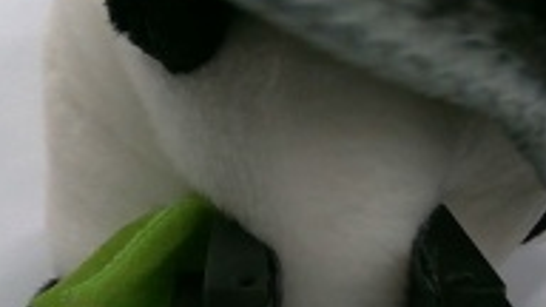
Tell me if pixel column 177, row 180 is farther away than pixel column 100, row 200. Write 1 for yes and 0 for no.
0

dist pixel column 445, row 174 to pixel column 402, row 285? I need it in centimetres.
1.8 cm

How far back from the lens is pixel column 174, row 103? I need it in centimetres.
8.8 cm

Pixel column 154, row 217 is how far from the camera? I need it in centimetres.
10.1 cm

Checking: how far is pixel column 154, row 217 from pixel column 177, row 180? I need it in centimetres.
0.7 cm

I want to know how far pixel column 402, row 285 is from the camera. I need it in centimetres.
8.9 cm

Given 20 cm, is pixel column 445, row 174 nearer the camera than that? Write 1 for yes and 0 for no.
1

